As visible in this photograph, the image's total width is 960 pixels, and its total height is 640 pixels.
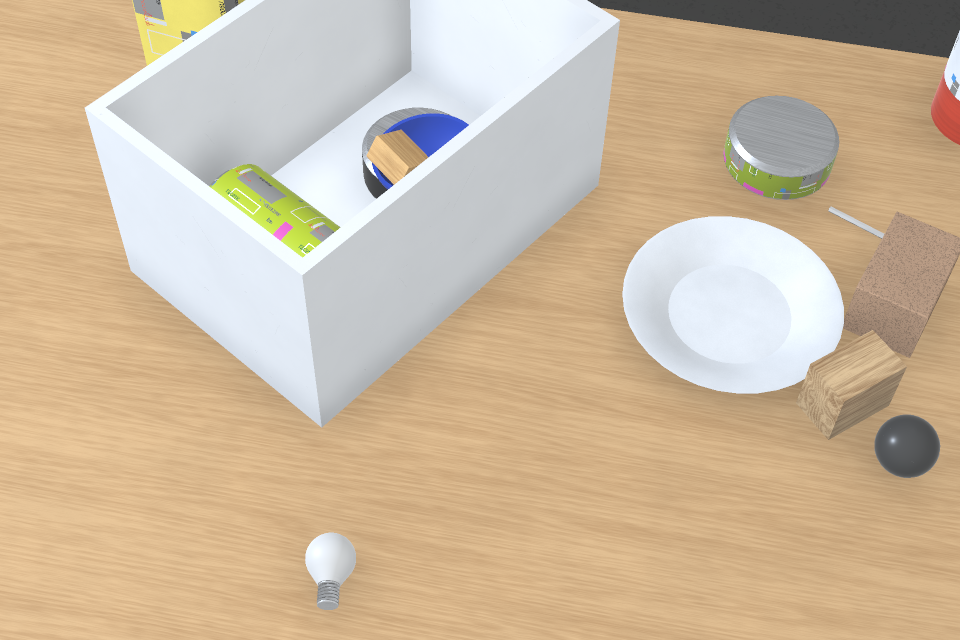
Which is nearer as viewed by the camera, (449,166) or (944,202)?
(449,166)

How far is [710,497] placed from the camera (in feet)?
3.148

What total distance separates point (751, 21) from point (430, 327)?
5.138ft

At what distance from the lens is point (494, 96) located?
3.694 feet

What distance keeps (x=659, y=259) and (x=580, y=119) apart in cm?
12.1

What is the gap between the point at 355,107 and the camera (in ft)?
3.779

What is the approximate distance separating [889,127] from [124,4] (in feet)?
2.124

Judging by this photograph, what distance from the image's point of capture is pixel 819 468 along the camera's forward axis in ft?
3.197

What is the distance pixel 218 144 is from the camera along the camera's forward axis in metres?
1.039

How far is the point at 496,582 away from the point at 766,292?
0.306 metres

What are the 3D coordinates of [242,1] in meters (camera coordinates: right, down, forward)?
(-0.170, -0.228, 1.030)

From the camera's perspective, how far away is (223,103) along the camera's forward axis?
1017 millimetres

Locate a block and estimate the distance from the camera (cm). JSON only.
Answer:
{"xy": [395, 155], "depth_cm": 102.7}

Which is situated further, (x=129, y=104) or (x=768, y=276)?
(x=768, y=276)

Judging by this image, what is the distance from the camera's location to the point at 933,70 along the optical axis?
1.203m

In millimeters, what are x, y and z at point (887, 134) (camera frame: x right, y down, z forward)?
(328, -149, 1158)

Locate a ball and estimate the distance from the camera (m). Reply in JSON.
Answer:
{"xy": [907, 446], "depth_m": 0.941}

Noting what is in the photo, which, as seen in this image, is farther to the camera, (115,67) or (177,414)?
(115,67)

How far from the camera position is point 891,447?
0.946 meters
